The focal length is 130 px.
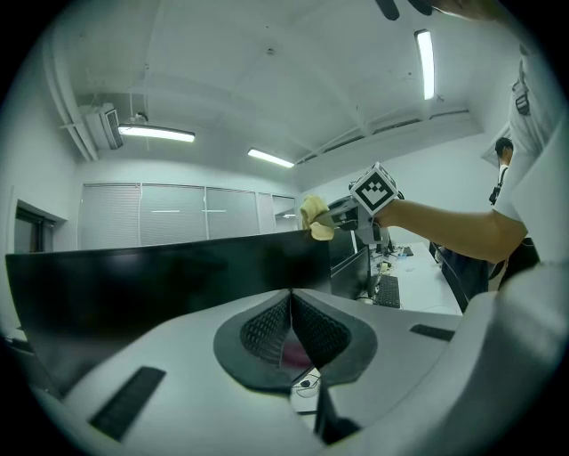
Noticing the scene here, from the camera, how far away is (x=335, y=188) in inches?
138.05

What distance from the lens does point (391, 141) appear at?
2.42 metres

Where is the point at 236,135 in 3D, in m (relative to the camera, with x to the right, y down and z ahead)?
(-1.163, -2.077, 2.687)

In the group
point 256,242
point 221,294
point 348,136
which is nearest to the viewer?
point 221,294

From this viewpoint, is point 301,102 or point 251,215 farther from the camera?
point 251,215

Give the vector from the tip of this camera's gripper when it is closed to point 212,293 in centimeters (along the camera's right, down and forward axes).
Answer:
(-10.4, 3.7, 4.2)

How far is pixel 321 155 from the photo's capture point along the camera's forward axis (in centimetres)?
381.1

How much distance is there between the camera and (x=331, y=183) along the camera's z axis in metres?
3.60

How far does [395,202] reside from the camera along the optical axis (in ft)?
0.75

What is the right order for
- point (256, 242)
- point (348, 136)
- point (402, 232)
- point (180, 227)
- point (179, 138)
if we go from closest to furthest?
point (256, 242) < point (179, 138) < point (180, 227) < point (402, 232) < point (348, 136)

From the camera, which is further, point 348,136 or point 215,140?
point 348,136

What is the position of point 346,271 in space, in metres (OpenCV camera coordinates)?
(0.311, 0.240, 0.637)

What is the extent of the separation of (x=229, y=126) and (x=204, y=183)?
1.35m

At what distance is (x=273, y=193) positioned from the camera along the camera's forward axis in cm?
359.4

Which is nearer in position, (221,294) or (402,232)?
(221,294)

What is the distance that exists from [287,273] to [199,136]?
11.278 ft

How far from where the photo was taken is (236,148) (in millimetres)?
2918

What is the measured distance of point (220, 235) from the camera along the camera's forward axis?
2486 mm

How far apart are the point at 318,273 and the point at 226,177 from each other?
301.9 centimetres

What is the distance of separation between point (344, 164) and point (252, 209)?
271.8 cm

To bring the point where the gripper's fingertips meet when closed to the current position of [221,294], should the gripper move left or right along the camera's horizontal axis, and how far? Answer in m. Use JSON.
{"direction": "left", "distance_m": 0.094}

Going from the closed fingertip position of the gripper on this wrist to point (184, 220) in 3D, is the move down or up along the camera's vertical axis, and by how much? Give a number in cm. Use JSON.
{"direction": "up", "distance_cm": 13.1}

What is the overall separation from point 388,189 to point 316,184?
3963 millimetres

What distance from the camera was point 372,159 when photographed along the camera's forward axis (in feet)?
9.18

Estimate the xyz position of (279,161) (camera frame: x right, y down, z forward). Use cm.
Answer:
(-13.9, -139.3, 279.2)

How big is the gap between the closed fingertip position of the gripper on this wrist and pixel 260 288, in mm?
109

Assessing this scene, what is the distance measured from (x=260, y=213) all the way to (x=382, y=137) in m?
3.63
